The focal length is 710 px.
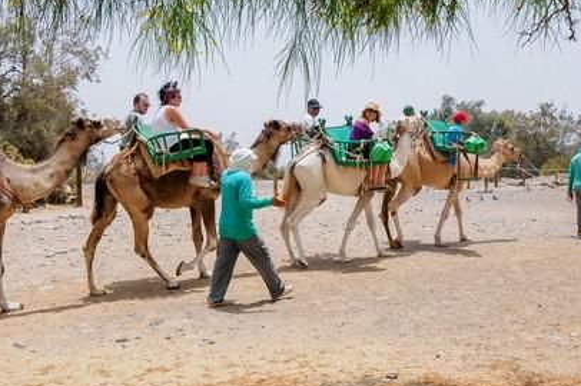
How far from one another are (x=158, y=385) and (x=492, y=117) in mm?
53907

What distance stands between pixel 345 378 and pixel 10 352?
9.70 ft

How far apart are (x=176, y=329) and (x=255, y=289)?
6.33 ft

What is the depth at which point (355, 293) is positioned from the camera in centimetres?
775

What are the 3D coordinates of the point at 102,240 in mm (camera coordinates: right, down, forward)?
(-3304, 842, 12346)

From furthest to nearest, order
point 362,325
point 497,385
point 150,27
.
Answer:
1. point 362,325
2. point 497,385
3. point 150,27

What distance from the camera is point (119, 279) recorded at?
9746 millimetres

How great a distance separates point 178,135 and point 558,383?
5.33 metres

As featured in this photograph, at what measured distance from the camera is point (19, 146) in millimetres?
29202

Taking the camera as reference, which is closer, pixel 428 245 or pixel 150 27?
pixel 150 27

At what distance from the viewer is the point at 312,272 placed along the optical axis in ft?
30.7

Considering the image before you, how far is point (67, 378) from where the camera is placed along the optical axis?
16.7ft

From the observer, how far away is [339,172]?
10.0m

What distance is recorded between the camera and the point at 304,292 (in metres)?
7.94

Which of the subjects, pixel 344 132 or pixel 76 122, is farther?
pixel 344 132

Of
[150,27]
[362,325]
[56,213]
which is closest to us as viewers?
[150,27]

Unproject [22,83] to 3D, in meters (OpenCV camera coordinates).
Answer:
(-10.79, -4.40, 28.12)

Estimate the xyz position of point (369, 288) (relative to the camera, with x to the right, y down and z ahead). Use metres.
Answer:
(0.89, 1.07, 8.06)

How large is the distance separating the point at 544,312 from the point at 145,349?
363cm

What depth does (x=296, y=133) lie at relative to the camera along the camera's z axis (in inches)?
390

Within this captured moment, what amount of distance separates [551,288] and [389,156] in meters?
3.20

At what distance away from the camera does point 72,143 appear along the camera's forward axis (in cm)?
845

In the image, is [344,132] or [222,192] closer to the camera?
[222,192]
